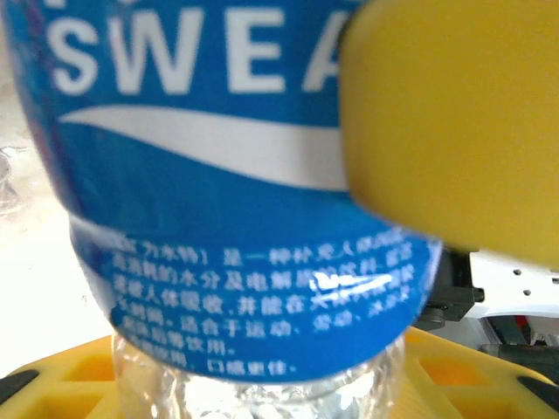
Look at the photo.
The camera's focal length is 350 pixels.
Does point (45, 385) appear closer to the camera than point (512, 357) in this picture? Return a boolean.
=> True
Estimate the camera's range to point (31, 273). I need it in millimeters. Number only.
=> 217
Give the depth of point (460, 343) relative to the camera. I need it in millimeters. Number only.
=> 511
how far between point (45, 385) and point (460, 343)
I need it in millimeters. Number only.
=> 579
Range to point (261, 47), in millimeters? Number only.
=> 45
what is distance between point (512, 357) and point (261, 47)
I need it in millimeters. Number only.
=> 554
